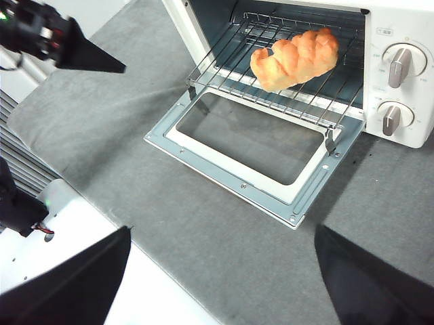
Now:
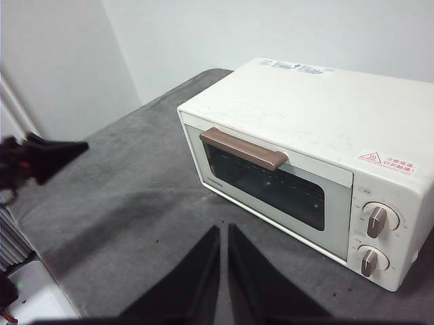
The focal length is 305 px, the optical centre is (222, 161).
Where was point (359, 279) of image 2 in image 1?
[381, 142]
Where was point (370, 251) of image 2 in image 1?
[392, 107]
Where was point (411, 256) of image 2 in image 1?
out of view
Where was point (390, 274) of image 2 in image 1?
[415, 129]
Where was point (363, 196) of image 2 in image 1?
[382, 40]
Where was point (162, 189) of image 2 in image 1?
[163, 91]
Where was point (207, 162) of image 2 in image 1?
[203, 48]
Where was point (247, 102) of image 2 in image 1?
out of view
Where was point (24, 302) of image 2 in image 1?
[55, 216]
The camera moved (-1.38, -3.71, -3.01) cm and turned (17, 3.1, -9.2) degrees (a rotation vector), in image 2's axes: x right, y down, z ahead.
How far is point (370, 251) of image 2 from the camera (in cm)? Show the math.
Match in image 1: (392, 107)
Lens distortion: small
With the camera's turn undone = (392, 107) rotated by (-17, -3.1, 9.2) degrees = (371, 224)
Parallax in y = 224 - 251 = -27 px
Pixels from centre = 224 - 161 = 63 px
Depth = (focal length * move down - pixels from centre * move ahead) / parallax = (305 * (-3.71) - 63 * (-3.01)) / (-27) = (-1131.55 - (-189.63)) / (-27) = -941.92 / (-27) = 34.9 cm
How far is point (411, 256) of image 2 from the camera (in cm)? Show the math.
Match in image 1: out of view, so can't triangulate
Depth: about 35.3 cm
